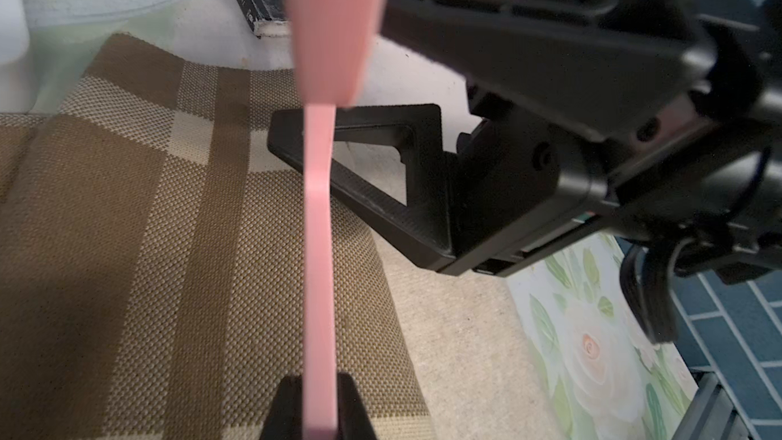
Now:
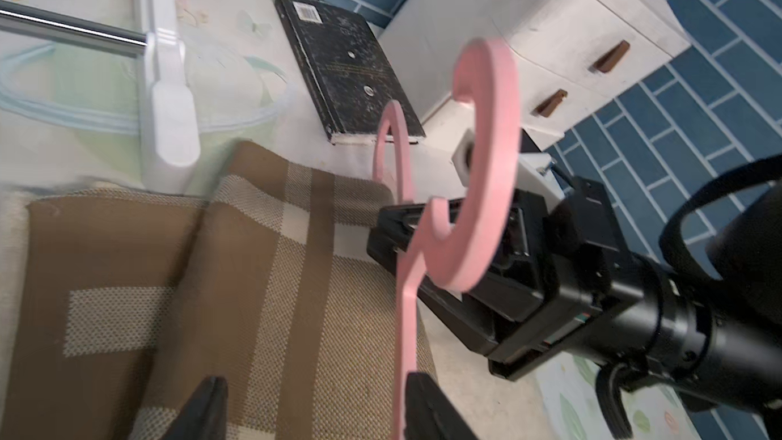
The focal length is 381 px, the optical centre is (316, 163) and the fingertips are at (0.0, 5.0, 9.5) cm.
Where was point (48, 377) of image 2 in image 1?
out of view
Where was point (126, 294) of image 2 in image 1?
out of view
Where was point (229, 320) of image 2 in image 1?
[77, 284]
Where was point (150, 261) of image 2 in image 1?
out of view
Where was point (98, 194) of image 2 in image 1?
out of view
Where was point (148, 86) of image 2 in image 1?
out of view
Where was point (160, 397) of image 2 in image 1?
out of view
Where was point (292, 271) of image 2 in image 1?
[185, 202]
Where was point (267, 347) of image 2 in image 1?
[147, 313]
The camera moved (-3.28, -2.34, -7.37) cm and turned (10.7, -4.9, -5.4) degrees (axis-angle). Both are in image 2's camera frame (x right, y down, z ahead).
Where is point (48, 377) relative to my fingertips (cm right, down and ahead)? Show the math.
Same point in image 1: out of view, so can't triangulate
Estimated depth ≈ 18.7 cm
Right of the camera ≈ -13.1 cm
Down from the camera ≈ 9.8 cm
From the fingertips = (right, down, depth) − fingertips = (-13.1, 9.8, 18.7) − (0.0, 5.0, 9.5) = (-13.1, 4.8, 9.2) cm
Would the fingertips close on that exact spot? no
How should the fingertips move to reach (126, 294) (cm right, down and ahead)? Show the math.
Same point in image 1: out of view, so can't triangulate
Estimated depth ≈ 22.6 cm
Right of the camera ≈ -11.2 cm
Down from the camera ≈ 7.2 cm
From the fingertips = (right, down, depth) − fingertips = (-11.2, 7.2, 22.6) − (0.0, 5.0, 9.5) = (-11.2, 2.2, 13.1) cm
Would the fingertips close on that exact spot? no
